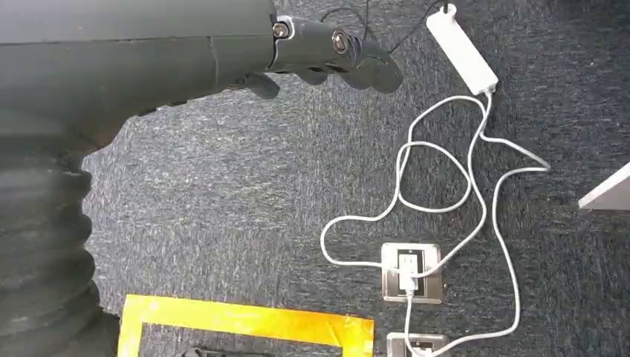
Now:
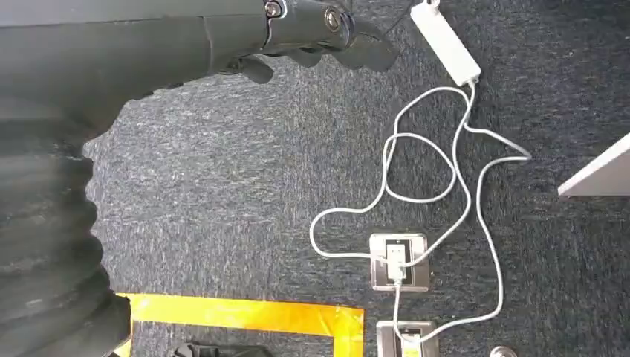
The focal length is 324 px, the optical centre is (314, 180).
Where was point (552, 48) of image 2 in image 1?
[572, 58]
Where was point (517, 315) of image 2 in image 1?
[535, 333]
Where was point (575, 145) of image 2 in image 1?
[597, 157]
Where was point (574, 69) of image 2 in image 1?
[596, 79]
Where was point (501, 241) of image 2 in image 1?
[517, 254]
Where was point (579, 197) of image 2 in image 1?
[601, 211]
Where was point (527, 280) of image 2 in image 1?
[546, 295]
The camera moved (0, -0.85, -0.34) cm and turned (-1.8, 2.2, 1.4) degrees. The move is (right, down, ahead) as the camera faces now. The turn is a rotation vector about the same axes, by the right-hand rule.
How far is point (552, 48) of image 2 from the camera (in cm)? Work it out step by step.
Same point in image 1: (572, 58)
Lens distortion: small
With the camera's turn undone = (572, 58) rotated by (1.8, -2.2, -1.4) degrees = (552, 44)
Shift in y = 44 - 48 = -4 px, too small to triangulate
Depth by eye ~ 75.9 cm
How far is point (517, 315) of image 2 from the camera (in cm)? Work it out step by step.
Same point in image 1: (535, 333)
Lens distortion: small
With the camera's turn undone = (535, 333) rotated by (1.8, -2.2, -1.4) degrees = (518, 312)
Shift in y = 312 - 315 = -3 px, too small to triangulate
Depth by eye ~ 64.2 cm
